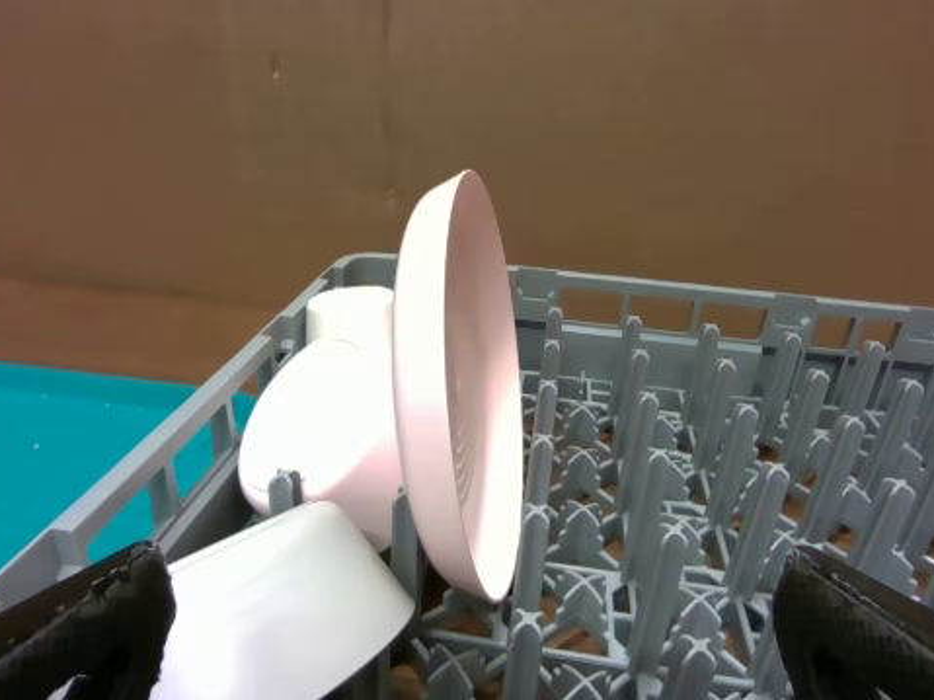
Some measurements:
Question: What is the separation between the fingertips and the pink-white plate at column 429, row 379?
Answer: 10.6 centimeters

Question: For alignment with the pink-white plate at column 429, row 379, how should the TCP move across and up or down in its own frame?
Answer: left by 1.3 centimeters, down by 2.0 centimeters

